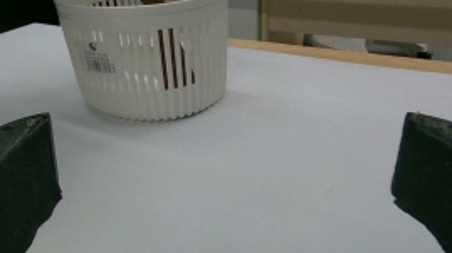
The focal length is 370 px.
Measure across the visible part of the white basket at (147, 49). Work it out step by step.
True size ≈ 14.4 cm
Edge pixels: (78, 78), (227, 3)
Apparent size = √((227 - 78)² + (78 - 3)²) = 167 px
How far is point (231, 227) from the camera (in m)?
0.203
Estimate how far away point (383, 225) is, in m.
0.195
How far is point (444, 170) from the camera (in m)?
0.077
